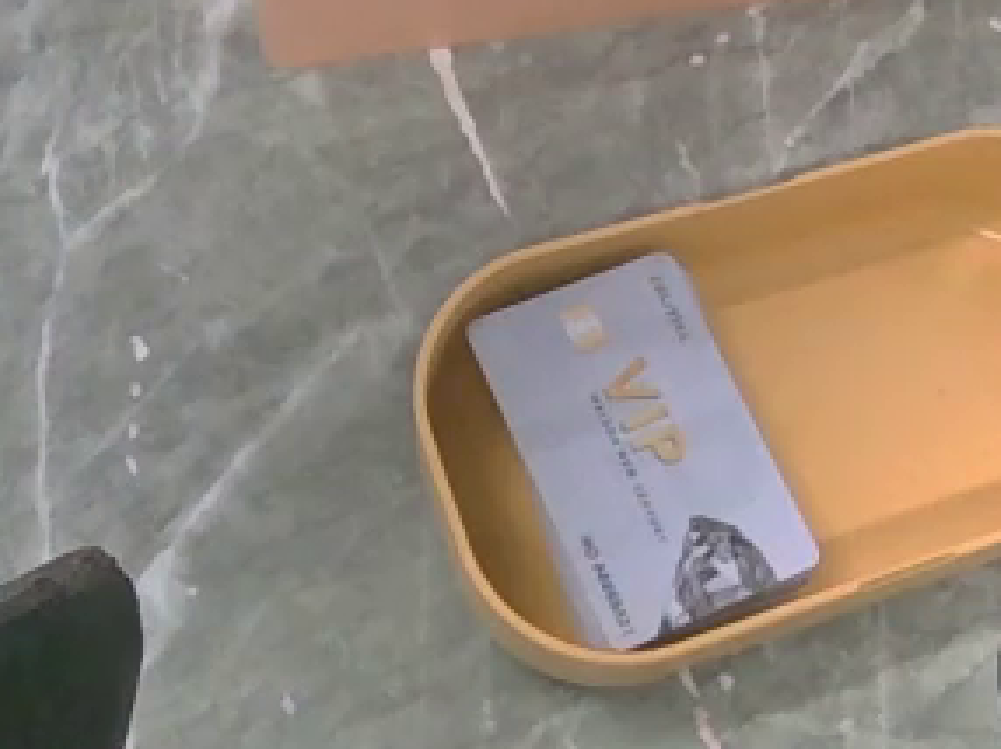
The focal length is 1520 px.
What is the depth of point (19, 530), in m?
0.360
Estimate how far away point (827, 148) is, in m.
0.428
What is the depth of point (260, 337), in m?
0.385
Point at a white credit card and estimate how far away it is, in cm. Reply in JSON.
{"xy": [677, 526], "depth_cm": 34.8}
